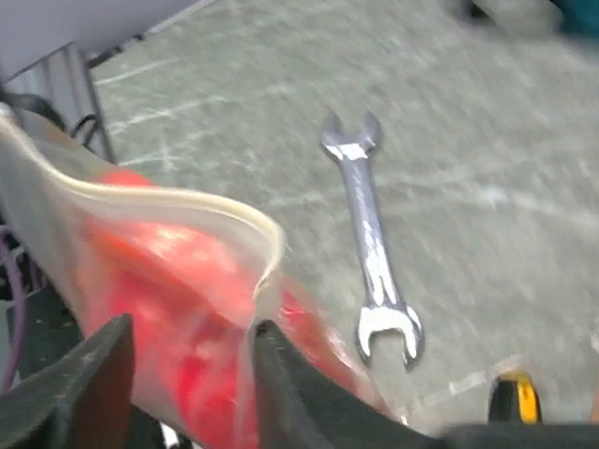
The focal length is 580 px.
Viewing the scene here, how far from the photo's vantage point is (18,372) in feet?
1.446

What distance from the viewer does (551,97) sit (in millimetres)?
470

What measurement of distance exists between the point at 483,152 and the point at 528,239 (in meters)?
0.081

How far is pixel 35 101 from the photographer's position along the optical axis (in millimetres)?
429

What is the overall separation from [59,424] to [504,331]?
1.131 ft

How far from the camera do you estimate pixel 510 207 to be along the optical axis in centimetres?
42.7

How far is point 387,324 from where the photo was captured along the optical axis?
15.56 inches

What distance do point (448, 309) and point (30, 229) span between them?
0.269 meters

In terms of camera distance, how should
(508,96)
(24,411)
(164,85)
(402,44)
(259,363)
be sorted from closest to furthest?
1. (24,411)
2. (259,363)
3. (508,96)
4. (402,44)
5. (164,85)

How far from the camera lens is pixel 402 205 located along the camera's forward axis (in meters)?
0.449

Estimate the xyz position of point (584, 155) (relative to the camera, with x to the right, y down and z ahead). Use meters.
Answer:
(0.194, -0.047, 0.435)

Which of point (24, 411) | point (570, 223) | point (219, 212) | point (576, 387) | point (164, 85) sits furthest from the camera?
point (164, 85)

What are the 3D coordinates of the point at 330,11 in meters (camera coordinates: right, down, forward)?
(0.028, -0.212, 0.599)

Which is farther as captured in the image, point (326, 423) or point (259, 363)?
point (259, 363)

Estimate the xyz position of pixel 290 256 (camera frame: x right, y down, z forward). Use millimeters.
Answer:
(-9, 25, 449)

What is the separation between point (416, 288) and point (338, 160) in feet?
0.435

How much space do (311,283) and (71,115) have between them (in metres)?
0.363

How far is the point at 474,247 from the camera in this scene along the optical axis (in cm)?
41.5

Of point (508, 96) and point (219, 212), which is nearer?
point (219, 212)

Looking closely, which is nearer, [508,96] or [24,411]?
[24,411]

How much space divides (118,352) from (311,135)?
40.9 centimetres

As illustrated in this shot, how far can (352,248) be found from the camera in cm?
43.9

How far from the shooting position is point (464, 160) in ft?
1.501
